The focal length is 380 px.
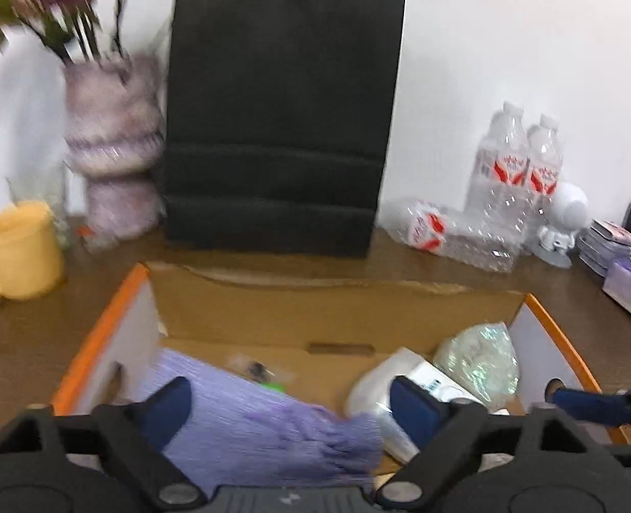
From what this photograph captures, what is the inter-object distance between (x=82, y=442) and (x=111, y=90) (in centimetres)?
41.4

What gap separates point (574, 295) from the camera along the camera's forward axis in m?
0.465

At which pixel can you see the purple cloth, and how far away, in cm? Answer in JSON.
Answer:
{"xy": [254, 432], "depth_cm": 18.5}

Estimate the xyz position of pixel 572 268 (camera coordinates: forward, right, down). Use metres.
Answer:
(0.549, 0.444, 0.011)

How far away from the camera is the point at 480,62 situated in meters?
0.470

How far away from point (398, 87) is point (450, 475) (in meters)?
0.523

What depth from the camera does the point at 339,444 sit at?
18.8 cm

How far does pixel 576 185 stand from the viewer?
0.560 meters

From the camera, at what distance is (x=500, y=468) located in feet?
0.196

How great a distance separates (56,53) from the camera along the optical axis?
333 millimetres

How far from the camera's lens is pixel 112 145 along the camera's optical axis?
0.394 metres

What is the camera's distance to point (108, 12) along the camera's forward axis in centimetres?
40.5

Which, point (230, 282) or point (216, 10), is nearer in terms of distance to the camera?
point (230, 282)

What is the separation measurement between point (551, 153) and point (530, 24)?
0.206m

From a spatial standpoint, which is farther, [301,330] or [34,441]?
[301,330]

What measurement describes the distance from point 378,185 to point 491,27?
31.7 cm

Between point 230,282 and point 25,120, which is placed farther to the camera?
point 25,120

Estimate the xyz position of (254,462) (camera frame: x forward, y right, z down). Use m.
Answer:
(0.169, -0.030, 0.102)
